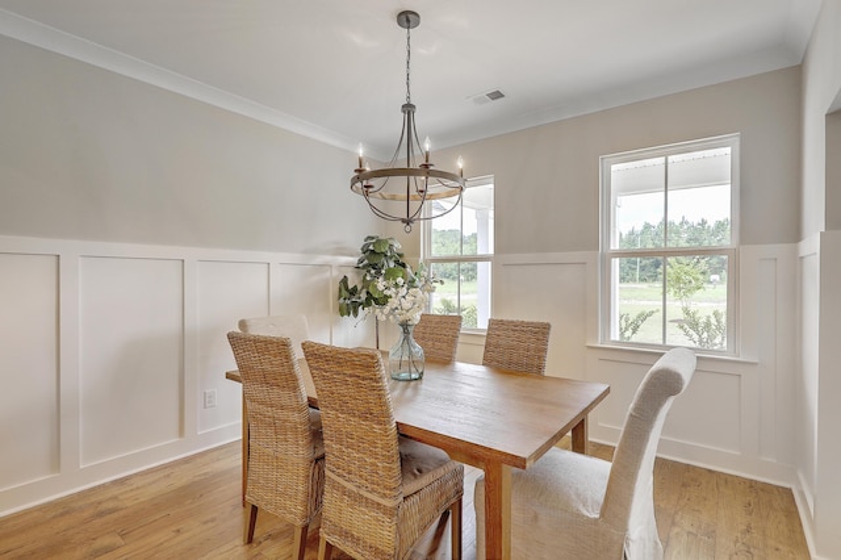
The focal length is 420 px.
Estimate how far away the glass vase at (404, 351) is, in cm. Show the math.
Edge pixels: (406, 321), (406, 381)
Real span: about 31.4 cm
Span in the image = 381 - 321 = 60 px
Depth = focal length * real span / span in the image = 420 * 31.4 / 60 = 219.8 cm
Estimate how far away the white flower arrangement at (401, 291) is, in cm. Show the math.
Edge pixels: (376, 283), (440, 283)
Real span: about 32.5 cm
Span in the image = 440 - 376 = 64 px
Depth = focal length * real span / span in the image = 420 * 32.5 / 64 = 213.3 cm
